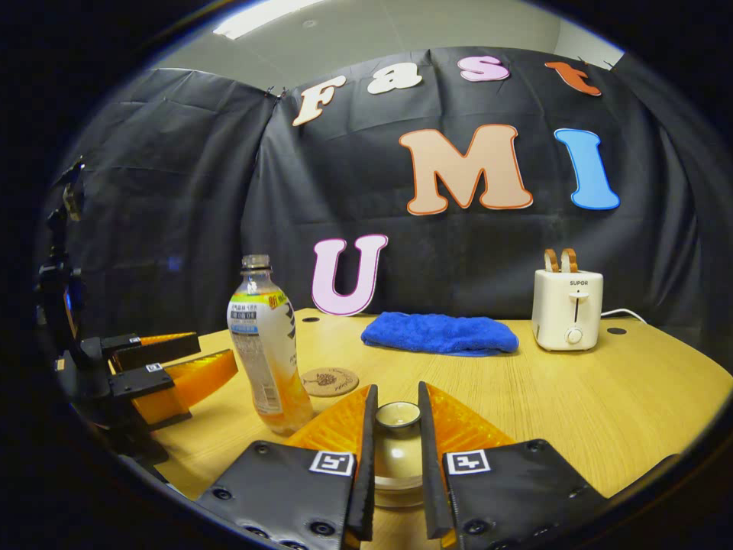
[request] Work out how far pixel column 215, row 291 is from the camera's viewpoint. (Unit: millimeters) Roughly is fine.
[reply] Approximately 983 mm
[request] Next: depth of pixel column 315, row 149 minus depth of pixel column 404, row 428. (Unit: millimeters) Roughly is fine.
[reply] Approximately 823 mm
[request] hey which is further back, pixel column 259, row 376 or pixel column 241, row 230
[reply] Pixel column 241, row 230
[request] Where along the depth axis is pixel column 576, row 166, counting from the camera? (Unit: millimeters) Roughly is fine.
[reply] Approximately 448 mm
